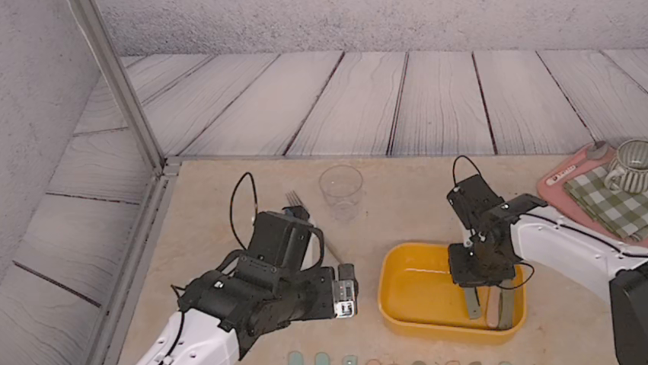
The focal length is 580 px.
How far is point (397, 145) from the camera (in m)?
1.250
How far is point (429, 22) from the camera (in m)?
1.039
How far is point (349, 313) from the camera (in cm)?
73.1
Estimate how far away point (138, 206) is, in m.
1.214
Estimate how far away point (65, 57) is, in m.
0.957
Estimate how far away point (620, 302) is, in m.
0.559
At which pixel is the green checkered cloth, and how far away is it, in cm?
(635, 216), 112.0 cm
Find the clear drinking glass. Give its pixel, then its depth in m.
(342, 197), 1.147 m
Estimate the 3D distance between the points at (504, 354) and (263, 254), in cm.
50.2
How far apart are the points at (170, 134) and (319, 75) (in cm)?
36.1
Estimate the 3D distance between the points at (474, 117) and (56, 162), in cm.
76.8
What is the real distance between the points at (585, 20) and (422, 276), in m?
0.546
